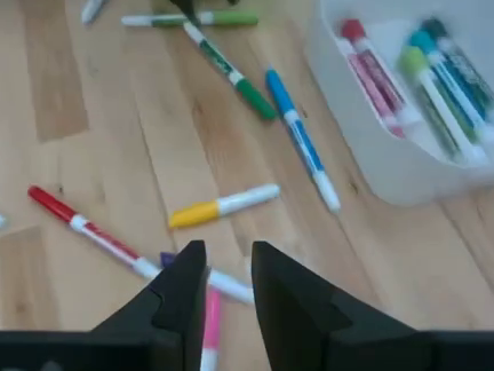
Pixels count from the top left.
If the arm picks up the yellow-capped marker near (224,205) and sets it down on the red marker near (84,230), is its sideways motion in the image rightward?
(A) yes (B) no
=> B
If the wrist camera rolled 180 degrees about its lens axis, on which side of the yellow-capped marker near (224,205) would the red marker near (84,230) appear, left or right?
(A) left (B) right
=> B
